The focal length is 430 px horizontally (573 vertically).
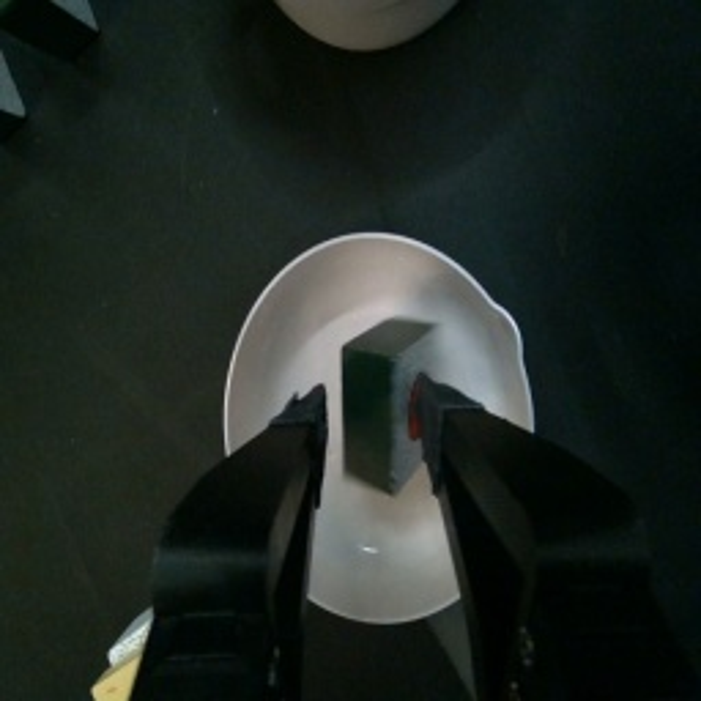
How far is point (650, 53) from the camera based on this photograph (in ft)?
0.525

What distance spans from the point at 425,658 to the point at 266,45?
22.0 centimetres

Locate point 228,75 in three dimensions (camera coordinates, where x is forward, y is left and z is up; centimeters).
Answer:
(19.2, 5.6, 9.2)

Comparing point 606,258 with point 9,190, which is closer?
point 606,258

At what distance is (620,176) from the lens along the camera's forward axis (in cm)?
16.5

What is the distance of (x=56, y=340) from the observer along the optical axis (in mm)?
220

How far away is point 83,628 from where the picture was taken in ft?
0.760

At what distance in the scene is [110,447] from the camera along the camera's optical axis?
21.9 cm

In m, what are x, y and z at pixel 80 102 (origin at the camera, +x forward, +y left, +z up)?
(0.207, 0.132, 0.090)

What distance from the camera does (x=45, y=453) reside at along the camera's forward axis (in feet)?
0.745

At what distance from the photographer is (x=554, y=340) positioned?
17.4cm

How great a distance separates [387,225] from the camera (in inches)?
7.22

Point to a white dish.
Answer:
(302, 343)

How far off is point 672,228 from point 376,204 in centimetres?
11.5

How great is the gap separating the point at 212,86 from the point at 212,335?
0.085 m

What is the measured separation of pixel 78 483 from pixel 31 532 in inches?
1.55
